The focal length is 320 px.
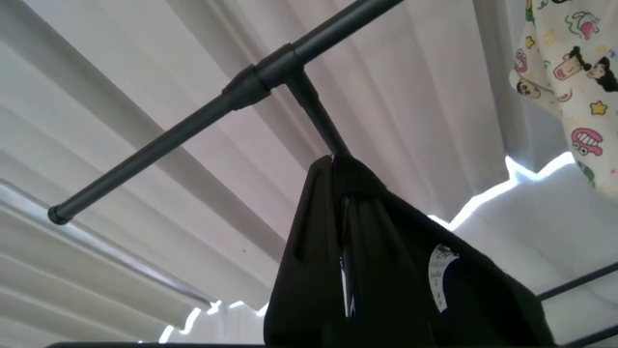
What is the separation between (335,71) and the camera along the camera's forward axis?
86.1cm

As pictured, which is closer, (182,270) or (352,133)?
(352,133)

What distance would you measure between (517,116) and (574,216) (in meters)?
0.429

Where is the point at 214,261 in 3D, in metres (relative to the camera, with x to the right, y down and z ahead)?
(-0.392, 0.359, 1.348)

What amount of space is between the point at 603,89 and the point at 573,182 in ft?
2.957

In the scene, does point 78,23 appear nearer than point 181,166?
Yes

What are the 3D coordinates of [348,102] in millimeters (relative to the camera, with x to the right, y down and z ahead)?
(128, -226, 936)

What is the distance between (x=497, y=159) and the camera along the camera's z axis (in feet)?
3.879

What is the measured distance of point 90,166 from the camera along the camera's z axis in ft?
3.073

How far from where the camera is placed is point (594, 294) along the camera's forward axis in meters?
0.957

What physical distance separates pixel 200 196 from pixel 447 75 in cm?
89.2

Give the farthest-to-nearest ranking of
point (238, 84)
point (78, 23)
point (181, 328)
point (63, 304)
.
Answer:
point (181, 328) → point (63, 304) → point (78, 23) → point (238, 84)

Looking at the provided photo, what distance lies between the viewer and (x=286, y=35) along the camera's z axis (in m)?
0.772

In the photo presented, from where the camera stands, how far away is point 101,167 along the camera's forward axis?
94.0cm

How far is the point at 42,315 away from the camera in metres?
1.352

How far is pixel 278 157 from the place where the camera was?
1.025 m

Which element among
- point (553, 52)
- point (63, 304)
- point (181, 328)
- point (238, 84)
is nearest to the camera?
point (238, 84)

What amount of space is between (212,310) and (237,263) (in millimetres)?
474

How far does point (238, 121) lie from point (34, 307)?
1249 mm

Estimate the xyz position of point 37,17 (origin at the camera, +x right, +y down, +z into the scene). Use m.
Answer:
(-0.587, -0.353, 0.672)

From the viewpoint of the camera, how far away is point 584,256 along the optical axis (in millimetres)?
1025

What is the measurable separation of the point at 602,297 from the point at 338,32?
1193mm

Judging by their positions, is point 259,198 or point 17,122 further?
point 259,198
